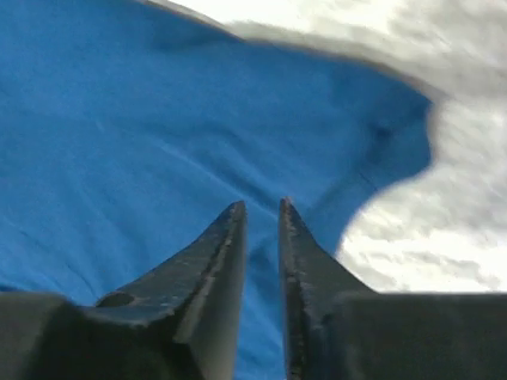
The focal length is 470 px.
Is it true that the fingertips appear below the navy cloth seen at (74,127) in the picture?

Yes.

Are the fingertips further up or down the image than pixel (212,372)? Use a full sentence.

In the image, the fingertips appear further up.

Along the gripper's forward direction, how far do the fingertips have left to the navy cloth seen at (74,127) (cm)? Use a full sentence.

To be level with the navy cloth seen at (74,127), the gripper must still advance 9.0 cm.

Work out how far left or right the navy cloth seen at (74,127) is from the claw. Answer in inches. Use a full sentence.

The horizontal offset in the image from the tool tip to the navy cloth seen at (74,127) is 4.1 in to the left.

